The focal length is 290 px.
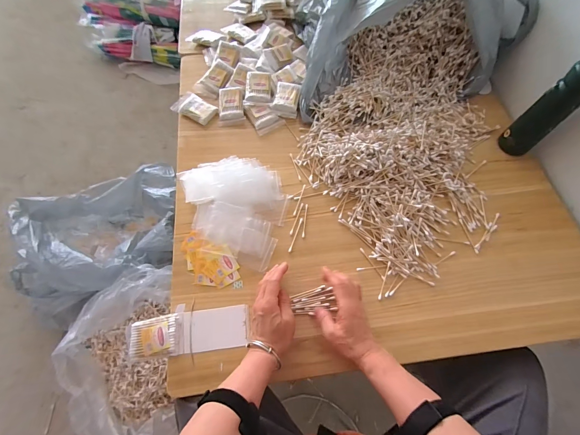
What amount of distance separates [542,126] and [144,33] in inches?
62.62

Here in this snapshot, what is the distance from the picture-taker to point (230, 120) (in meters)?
0.637

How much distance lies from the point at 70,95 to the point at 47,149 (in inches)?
10.69

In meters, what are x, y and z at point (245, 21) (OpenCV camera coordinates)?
(-0.119, -0.523, 0.769)

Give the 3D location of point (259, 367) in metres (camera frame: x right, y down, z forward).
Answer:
(-0.040, 0.196, 0.378)

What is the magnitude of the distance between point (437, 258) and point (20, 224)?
1.181 meters

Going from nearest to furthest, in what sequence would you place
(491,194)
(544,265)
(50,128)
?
(544,265), (491,194), (50,128)

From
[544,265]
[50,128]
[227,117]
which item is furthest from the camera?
[50,128]

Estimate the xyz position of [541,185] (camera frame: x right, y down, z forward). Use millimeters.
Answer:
(468, -59, 537)

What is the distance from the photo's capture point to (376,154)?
0.553 meters

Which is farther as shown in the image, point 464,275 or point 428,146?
point 428,146

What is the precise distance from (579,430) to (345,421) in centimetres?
48.6

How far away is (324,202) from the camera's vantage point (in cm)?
55.7

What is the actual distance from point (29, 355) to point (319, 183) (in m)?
1.128

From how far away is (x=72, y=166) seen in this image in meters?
1.353

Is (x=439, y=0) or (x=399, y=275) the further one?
(x=439, y=0)

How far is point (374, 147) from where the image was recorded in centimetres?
54.4

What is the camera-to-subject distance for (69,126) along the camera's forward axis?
1363 millimetres

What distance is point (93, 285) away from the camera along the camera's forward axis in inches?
32.48

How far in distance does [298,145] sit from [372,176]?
17.0 centimetres

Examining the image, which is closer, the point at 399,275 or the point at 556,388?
the point at 399,275

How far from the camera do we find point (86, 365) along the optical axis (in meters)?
0.781

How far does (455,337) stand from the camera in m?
0.456
